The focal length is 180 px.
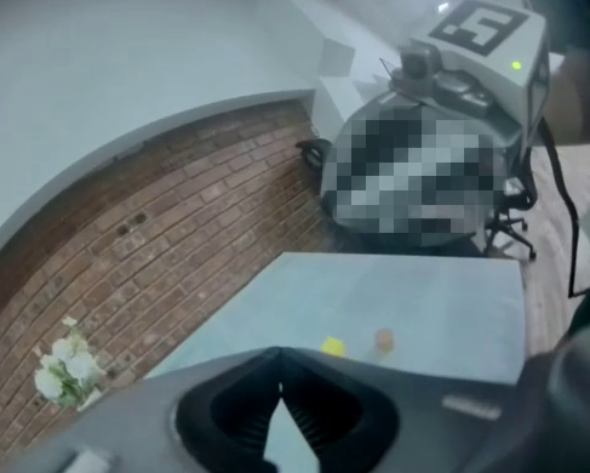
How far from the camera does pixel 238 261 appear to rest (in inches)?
28.54

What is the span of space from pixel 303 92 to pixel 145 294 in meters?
1.228

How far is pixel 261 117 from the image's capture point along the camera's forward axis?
85.0cm

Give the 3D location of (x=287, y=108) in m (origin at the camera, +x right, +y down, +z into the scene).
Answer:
(-0.027, -0.745, 0.970)

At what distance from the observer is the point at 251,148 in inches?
31.62

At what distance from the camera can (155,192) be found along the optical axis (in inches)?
21.23

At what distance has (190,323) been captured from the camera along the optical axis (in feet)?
1.886

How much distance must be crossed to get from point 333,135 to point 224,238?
2.917ft

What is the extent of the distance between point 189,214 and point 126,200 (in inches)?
9.06

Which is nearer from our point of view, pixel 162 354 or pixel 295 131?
pixel 162 354

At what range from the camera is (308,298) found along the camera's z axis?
0.483 metres

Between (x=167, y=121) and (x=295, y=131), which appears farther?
(x=295, y=131)

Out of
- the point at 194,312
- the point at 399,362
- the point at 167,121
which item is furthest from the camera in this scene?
the point at 194,312

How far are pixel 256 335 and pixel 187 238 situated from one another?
42.8 centimetres

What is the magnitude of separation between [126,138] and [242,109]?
554mm

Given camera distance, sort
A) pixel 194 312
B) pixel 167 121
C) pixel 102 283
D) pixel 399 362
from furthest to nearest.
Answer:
1. pixel 194 312
2. pixel 167 121
3. pixel 102 283
4. pixel 399 362

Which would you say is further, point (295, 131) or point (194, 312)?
point (295, 131)

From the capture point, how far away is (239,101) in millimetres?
663

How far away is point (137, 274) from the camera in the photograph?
47.7cm

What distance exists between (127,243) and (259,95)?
79.5cm

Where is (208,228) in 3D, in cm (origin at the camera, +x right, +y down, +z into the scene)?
(-32.9, -3.6, 65.8)

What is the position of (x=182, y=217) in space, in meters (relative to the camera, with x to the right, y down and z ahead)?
(-0.408, -0.077, 0.596)

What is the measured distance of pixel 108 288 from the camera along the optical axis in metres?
0.407
